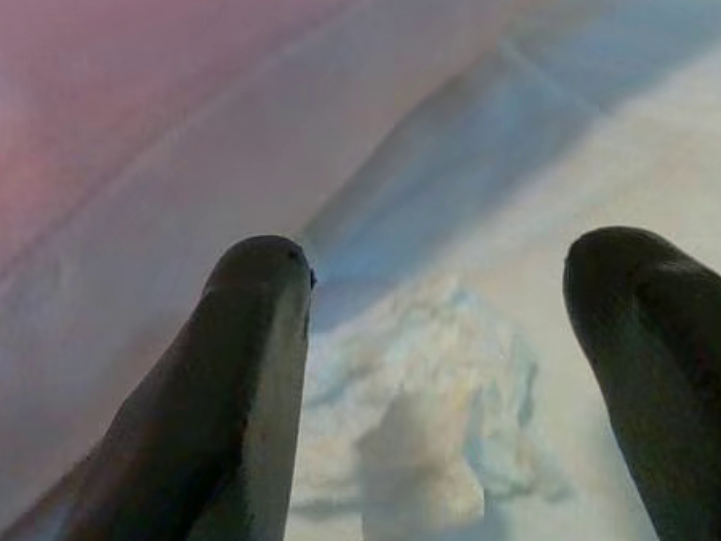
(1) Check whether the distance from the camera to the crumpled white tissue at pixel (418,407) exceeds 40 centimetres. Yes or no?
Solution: no
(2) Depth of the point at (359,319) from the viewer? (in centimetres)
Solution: 18.7 centimetres
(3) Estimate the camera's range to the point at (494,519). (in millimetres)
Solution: 156 millimetres
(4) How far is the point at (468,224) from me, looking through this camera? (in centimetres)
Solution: 20.9 centimetres
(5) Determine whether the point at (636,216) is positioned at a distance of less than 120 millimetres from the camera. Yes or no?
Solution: no
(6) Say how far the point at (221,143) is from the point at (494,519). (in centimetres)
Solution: 10.6 centimetres
